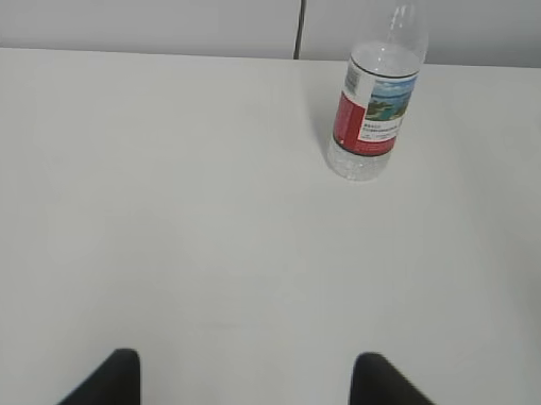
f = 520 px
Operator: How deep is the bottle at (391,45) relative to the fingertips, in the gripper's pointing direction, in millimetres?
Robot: 366 millimetres
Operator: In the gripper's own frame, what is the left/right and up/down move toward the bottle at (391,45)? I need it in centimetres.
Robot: 12.0 centimetres right; 6.5 centimetres up
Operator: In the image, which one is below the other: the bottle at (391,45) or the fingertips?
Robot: the fingertips
